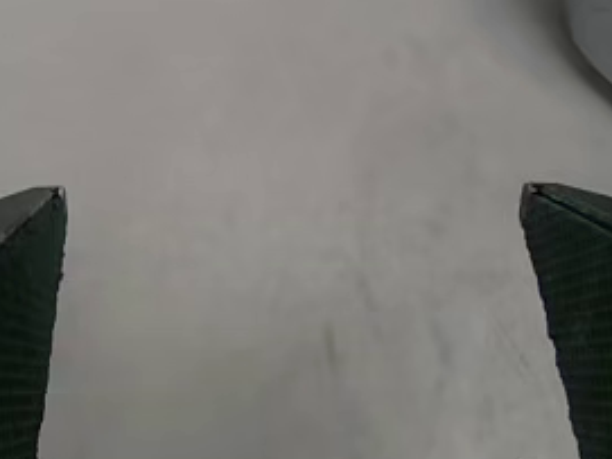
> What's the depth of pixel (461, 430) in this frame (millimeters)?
163 mm
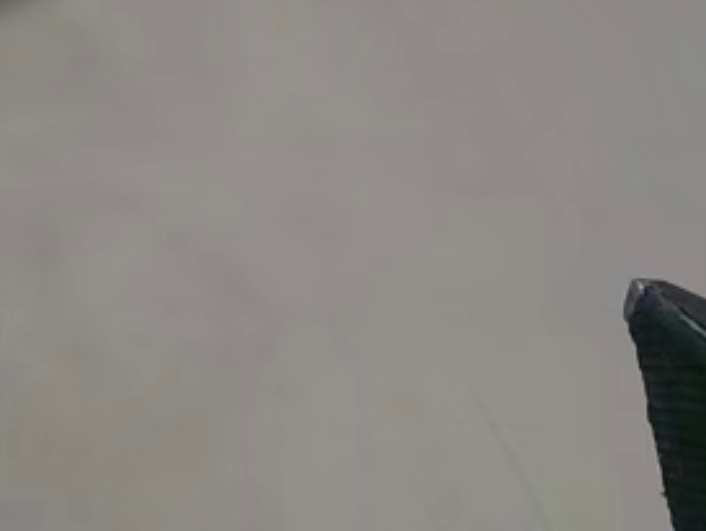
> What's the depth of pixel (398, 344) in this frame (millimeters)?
265 mm
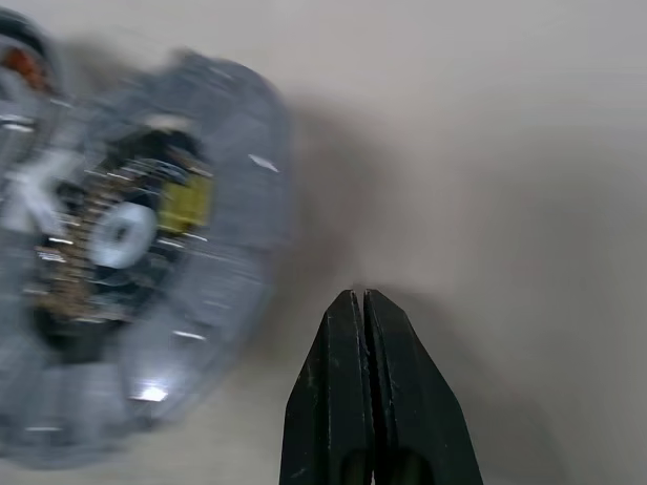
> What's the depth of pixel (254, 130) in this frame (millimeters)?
96 mm
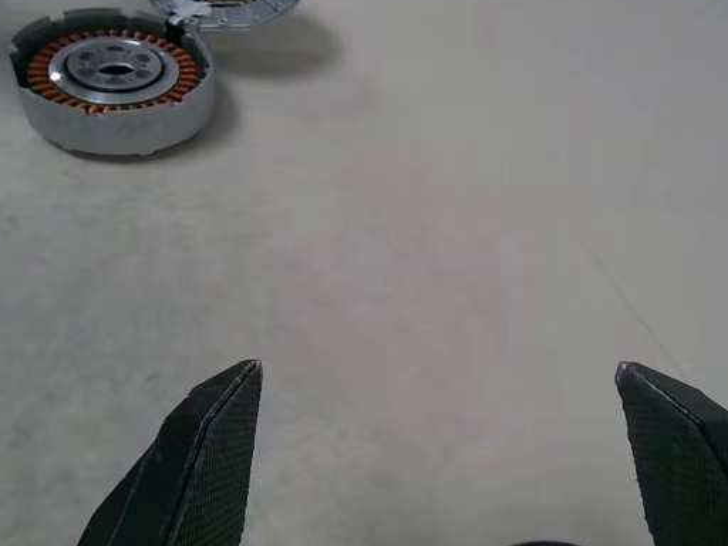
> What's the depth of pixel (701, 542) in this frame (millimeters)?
72 mm
